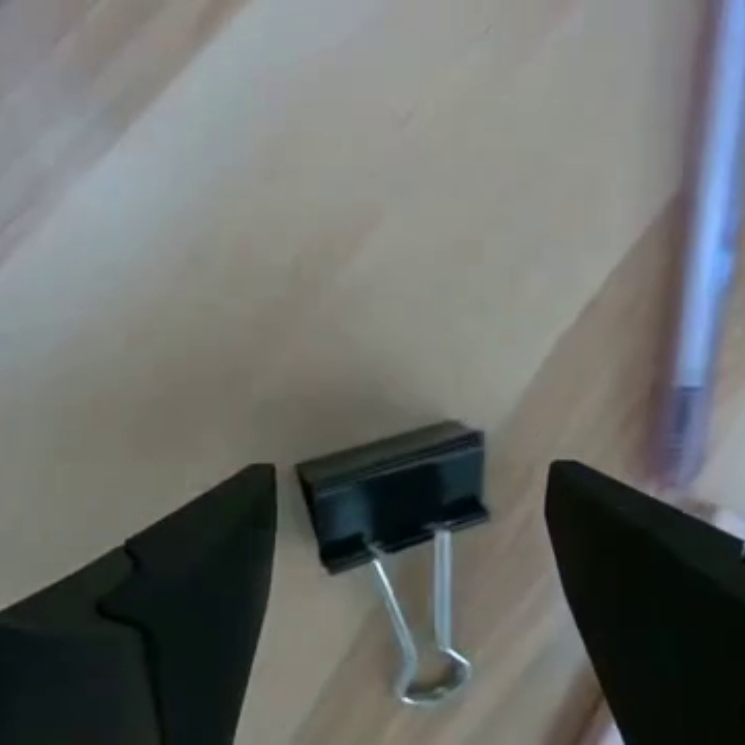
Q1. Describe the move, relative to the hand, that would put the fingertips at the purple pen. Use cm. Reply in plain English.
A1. The fingertips will meet the purple pen after a gripper-frame move of 7.3 cm right, 7.0 cm up and 6.5 cm forward.

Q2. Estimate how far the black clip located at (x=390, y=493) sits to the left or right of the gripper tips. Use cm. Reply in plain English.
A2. The left-right offset of the black clip with respect to the end effector is 0.4 cm left.

